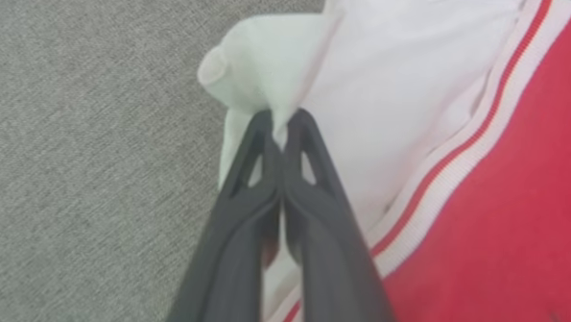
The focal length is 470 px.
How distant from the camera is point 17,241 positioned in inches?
7.17

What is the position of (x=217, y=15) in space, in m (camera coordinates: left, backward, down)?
(0.028, -0.189, -0.060)

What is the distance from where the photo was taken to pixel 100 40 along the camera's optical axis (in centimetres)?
19.2

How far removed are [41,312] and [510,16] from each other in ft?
0.699

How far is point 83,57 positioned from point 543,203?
0.196 metres

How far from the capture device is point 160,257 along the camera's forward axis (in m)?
0.178

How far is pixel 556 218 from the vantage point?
187 millimetres

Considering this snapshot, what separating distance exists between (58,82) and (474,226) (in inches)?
6.93

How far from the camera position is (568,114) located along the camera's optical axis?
0.189m

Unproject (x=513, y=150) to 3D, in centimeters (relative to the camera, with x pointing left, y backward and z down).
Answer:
(-9.3, -18.7, -0.4)

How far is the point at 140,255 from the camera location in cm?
17.9

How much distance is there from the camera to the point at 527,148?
18.8cm

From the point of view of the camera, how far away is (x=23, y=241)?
0.597 feet

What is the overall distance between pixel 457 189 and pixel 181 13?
13.3 centimetres

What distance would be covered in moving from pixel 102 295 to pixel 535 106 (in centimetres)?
18.3

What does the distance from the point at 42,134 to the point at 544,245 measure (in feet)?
0.664

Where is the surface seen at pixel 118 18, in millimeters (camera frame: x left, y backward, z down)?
(70, -193, -60)

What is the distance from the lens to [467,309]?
7.21 inches
